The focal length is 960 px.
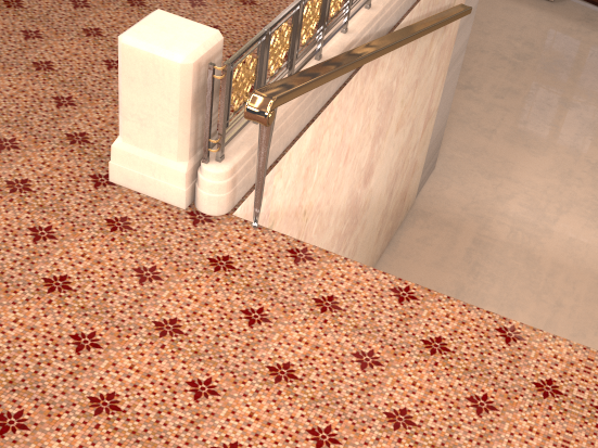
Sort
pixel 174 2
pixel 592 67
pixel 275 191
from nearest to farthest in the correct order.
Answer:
pixel 275 191, pixel 174 2, pixel 592 67

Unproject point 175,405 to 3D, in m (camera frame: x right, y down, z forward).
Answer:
(-0.52, 0.76, 4.02)

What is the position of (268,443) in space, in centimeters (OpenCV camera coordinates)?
(-13, 90, 391)

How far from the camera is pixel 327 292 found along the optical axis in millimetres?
4732

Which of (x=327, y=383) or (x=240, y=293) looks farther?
(x=240, y=293)

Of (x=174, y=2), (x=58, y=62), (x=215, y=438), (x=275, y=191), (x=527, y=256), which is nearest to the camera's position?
(x=215, y=438)

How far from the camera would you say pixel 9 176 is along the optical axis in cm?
514

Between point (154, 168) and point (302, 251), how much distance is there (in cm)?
86

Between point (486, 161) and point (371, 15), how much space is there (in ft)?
17.7

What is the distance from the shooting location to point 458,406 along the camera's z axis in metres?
4.21

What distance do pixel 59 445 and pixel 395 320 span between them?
5.60 feet

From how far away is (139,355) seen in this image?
13.9ft

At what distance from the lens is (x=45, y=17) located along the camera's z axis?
6.53 m

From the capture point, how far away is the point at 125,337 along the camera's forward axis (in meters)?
4.30

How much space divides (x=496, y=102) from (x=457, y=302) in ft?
28.1

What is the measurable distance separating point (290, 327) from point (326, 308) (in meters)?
0.23

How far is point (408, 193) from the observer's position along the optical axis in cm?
1023

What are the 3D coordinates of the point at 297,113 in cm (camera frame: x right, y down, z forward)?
(0, -62, 574)

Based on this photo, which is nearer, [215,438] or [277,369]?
[215,438]

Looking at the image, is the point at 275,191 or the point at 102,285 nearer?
the point at 102,285

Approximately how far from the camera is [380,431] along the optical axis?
13.2ft

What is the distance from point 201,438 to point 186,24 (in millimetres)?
2118

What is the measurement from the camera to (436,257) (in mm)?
10071
